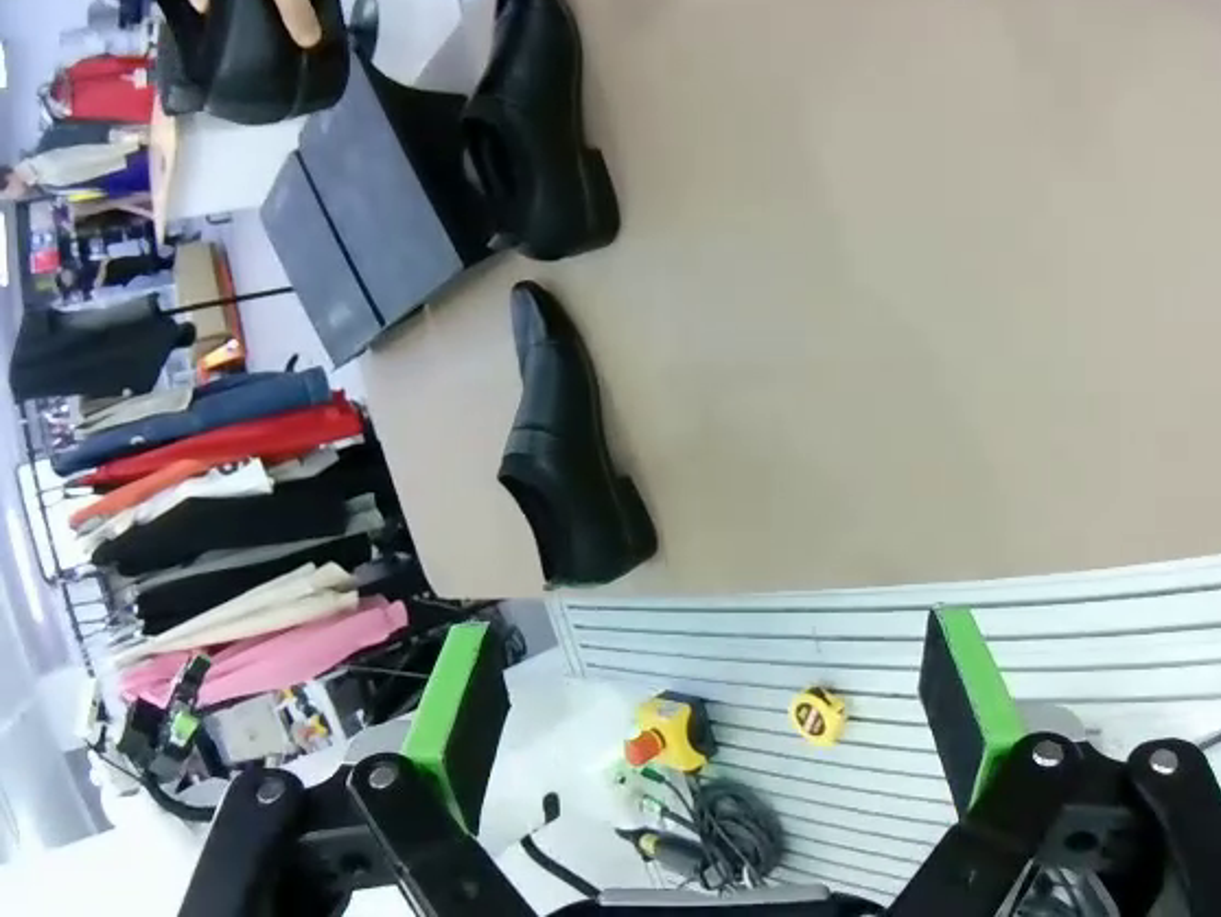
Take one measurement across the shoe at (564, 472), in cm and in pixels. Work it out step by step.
Physical size ≈ 23.0 cm
Edges: (514, 339), (606, 580)
Apparent size = √((606 − 514)² + (580 − 339)²) = 258 px
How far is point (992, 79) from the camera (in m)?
0.374
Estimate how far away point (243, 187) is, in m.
3.695
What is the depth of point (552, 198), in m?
0.563
